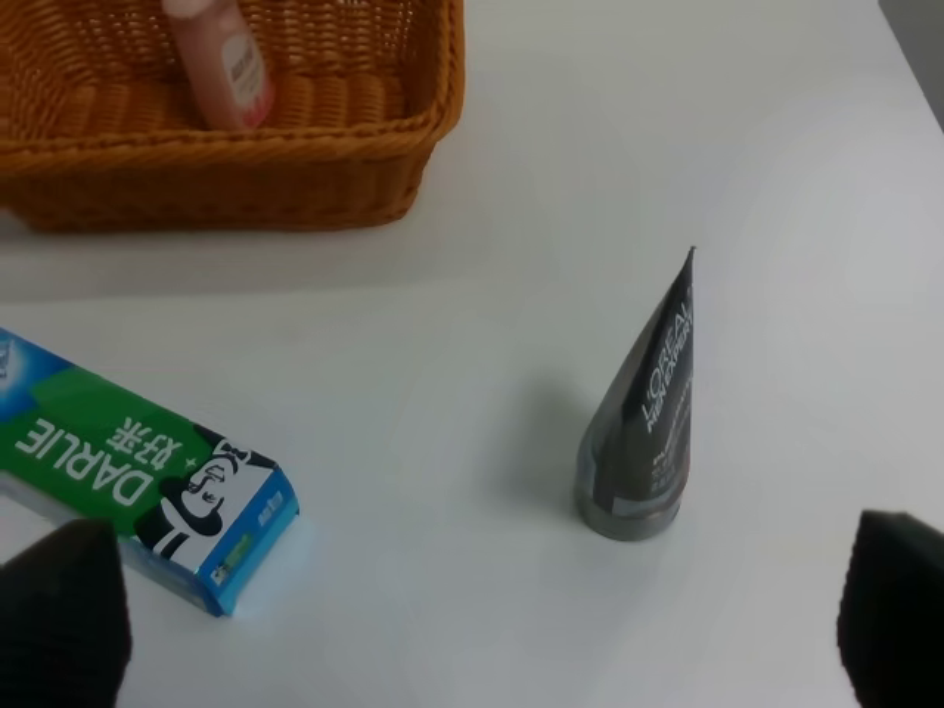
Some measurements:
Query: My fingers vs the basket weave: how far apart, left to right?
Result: Maybe 17.7 cm to the left.
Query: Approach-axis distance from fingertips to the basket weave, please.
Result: 33.9 cm along the approach axis.
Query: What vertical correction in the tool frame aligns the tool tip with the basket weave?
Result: Target offset 0.6 cm up.
